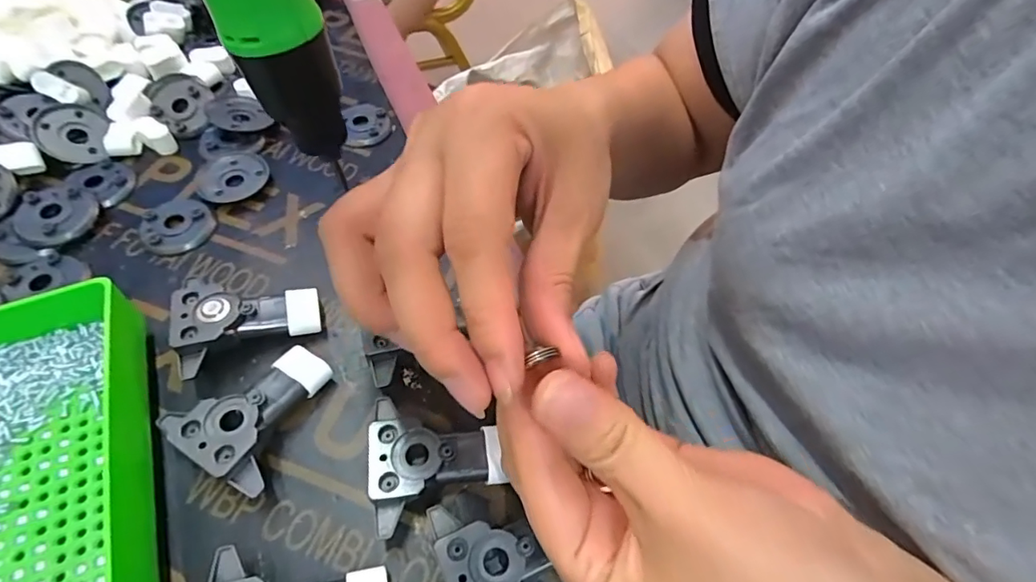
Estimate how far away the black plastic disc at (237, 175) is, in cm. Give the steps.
Edges: (195, 185), (270, 171)
Real size ~ 4.8 cm
Apparent size = sqrt((270 - 195)**2 + (185 - 171)**2) = 76 px
Focal length ~ 510 px
Distance = focal length * real size / apparent size = 510 * 4.8 / 76 = 32.2 cm
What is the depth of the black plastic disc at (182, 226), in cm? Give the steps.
Edges: (139, 227), (216, 226)
Real size ~ 4.6 cm
Apparent size = sqrt((216 - 139)**2 + (227 - 226)**2) = 77 px
Distance = focal length * real size / apparent size = 510 * 4.6 / 77 = 30.5 cm
